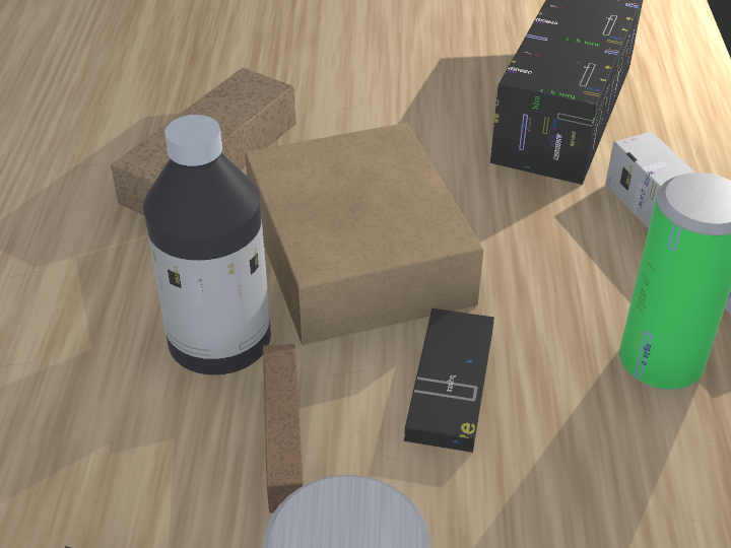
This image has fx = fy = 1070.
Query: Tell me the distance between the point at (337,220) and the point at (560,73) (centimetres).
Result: 22.0 centimetres.
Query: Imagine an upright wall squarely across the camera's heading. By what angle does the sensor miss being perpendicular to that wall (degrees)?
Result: 47 deg.
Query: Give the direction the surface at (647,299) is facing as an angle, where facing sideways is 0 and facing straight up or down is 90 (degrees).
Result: 0 deg.
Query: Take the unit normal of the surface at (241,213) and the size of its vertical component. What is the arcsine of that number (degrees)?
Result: 32 deg.
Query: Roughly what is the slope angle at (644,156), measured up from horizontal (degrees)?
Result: 0 deg.
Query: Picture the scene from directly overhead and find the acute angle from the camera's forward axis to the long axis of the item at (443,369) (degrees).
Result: 11 deg.
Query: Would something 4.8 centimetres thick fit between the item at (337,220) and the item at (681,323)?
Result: Yes.
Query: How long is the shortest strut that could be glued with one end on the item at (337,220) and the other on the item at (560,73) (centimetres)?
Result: 6.9 centimetres.
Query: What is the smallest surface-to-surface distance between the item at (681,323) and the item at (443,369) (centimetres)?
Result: 8.1 centimetres.
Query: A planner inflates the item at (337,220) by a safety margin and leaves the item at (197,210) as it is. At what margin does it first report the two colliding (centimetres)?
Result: 1.5 centimetres.
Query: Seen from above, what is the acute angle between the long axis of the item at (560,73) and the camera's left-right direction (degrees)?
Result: 68 deg.
